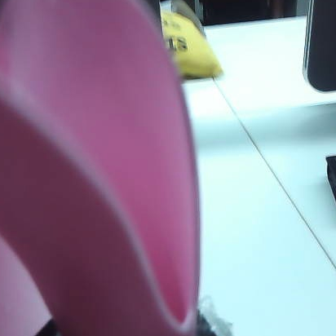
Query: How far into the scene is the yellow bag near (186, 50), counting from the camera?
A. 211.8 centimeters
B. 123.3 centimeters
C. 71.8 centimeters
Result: C
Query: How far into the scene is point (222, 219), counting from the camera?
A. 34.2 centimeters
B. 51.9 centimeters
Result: A
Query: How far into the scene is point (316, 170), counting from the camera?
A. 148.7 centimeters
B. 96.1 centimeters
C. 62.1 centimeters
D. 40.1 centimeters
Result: D
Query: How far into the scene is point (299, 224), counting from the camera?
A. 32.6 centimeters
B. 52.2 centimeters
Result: A
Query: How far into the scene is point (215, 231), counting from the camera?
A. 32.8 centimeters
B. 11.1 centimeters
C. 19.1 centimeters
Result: A
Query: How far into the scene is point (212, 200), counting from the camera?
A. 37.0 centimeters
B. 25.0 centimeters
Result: A
